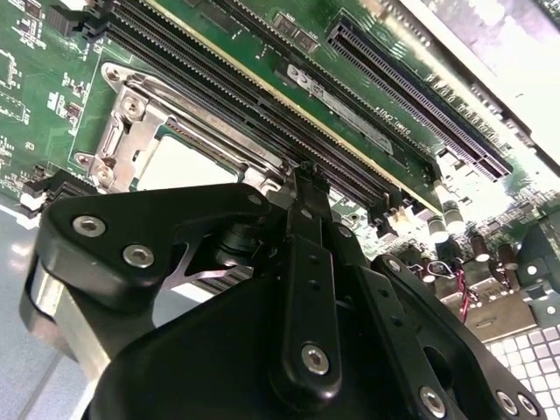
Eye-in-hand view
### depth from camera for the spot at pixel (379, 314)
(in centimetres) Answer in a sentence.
In camera coordinates, the spot at pixel (379, 314) has a depth of 8.1 cm.

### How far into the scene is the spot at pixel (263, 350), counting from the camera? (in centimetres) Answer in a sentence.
The distance from the camera to the spot at pixel (263, 350) is 6.9 cm.

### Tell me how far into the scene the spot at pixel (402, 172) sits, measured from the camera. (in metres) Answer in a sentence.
The spot at pixel (402, 172) sits 0.122 m from the camera.

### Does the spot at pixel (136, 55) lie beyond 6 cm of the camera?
Yes

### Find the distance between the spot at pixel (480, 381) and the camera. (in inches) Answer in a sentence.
In camera coordinates, the spot at pixel (480, 381) has a depth of 3.1 in.

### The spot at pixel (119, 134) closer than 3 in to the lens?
No

